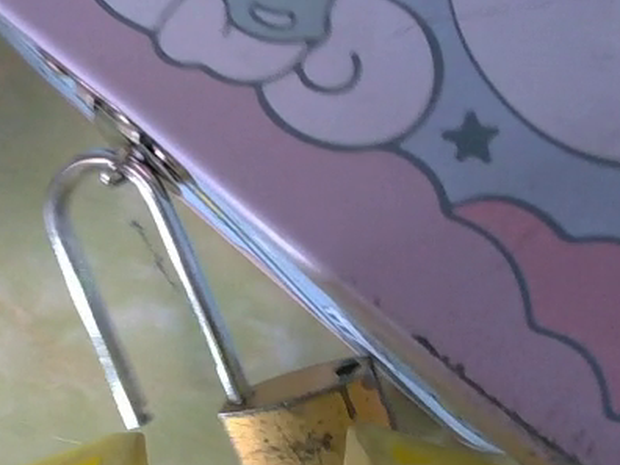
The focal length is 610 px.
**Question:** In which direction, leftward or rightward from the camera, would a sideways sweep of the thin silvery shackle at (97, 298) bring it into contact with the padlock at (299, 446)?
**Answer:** Rightward.

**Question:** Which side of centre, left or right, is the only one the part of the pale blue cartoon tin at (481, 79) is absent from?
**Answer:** Left.

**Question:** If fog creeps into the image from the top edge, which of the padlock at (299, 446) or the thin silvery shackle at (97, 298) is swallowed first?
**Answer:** The thin silvery shackle.

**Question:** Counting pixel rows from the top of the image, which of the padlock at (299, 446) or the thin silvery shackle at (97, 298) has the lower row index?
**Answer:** The thin silvery shackle.

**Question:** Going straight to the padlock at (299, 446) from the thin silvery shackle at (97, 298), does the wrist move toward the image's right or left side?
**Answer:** Right.

